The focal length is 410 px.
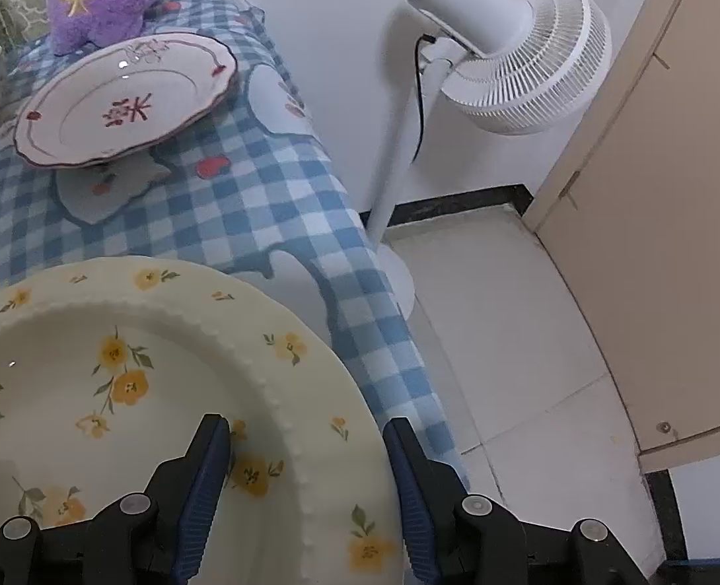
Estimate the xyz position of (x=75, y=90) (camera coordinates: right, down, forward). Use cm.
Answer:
(-23.2, -18.1, 25.2)

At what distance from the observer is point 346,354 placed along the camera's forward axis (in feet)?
0.639

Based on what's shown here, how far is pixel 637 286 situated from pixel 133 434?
114.4 cm

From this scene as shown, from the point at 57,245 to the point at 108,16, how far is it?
284mm

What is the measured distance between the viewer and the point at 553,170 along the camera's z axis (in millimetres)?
1076

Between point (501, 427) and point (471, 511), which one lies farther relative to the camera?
point (501, 427)

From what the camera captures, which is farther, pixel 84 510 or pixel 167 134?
pixel 167 134

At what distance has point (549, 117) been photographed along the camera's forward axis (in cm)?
44.4

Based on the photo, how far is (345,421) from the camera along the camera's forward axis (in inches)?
4.32

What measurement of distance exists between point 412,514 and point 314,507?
0.083 ft

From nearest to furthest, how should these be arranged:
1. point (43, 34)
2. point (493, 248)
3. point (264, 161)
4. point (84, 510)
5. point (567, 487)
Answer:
point (84, 510) → point (264, 161) → point (43, 34) → point (567, 487) → point (493, 248)

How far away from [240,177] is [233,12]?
286 millimetres

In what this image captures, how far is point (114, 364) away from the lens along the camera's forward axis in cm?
13.0

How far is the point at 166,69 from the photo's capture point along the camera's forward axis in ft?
0.930

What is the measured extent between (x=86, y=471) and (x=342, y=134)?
0.776 m

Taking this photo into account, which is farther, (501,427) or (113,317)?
(501,427)

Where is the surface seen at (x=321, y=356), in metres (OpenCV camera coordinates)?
(-0.012, 0.020, 0.124)

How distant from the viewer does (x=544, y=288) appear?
1157 millimetres

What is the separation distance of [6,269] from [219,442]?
21.5cm

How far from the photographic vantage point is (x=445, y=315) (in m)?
1.059

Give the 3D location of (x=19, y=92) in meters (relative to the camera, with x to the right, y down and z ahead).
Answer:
(-0.347, -0.228, 0.279)

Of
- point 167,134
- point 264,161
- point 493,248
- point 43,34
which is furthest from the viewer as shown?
point 493,248

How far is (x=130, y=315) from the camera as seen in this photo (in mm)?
127
